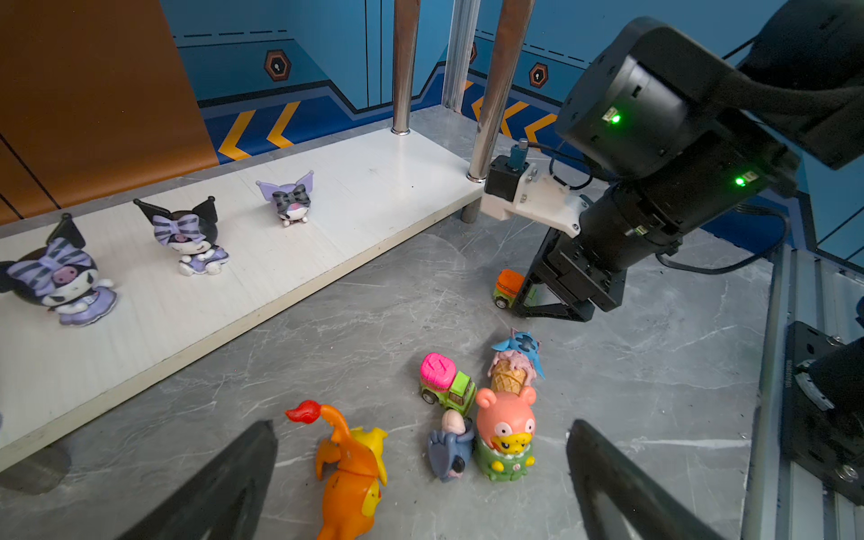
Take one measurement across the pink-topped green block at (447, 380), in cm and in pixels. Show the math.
Real size ≈ 3.5 cm
Edges: (439, 403), (454, 363)
Size in pixels = √((454 − 439)² + (403 − 363)²) = 43 px
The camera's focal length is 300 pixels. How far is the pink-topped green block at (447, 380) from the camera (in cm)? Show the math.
Depth = focal length × real size ÷ size in pixels = 300 × 3.5 ÷ 43 = 24.4 cm
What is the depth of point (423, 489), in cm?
22.6
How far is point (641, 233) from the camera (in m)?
0.221
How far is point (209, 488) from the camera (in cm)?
6.6
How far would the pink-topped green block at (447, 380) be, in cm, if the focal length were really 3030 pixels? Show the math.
Depth = focal length × real size ÷ size in pixels = 3030 × 3.5 ÷ 43 = 246.6 cm
